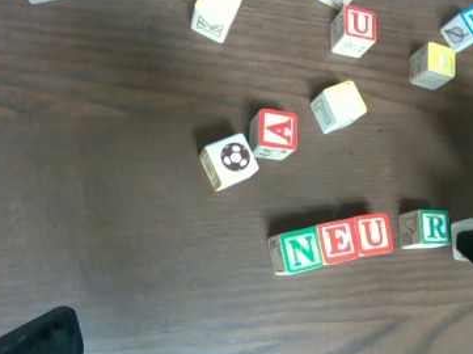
If I slice the image with a vertical cut through the gripper, which piece, right or left, would not contain the yellow-faced cube seen at column 433, row 58? Answer: left
For the yellow-faced cube seen at column 433, row 58 to switch to the other side of the gripper, must it move right or left in the camera's view? Answer: left
